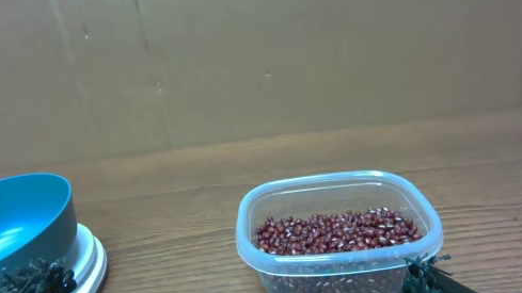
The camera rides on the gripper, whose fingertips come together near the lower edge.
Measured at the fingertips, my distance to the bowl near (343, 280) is 19.3 cm.
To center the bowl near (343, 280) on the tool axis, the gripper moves 8.0 cm right and 12.4 cm down.
